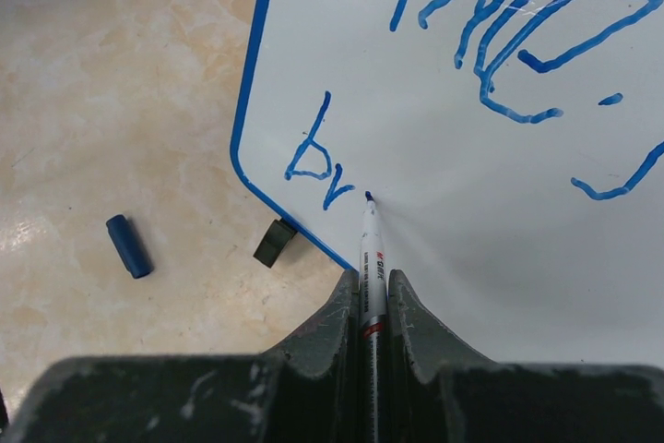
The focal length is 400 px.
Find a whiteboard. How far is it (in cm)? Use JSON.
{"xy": [580, 203], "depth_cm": 14.8}
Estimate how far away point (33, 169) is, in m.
0.267
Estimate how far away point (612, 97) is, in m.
0.125
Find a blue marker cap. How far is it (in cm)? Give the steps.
Location: (121, 231)
Opposite edges: (114, 217), (143, 276)
Size in the image = √((143 − 114)² + (276 − 217)²) = 66 px
Physical size ≈ 4.2 cm
Depth = focal length × physical size ÷ size in the image = 400 × 4.2 ÷ 66 = 25.5 cm
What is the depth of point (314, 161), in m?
0.203
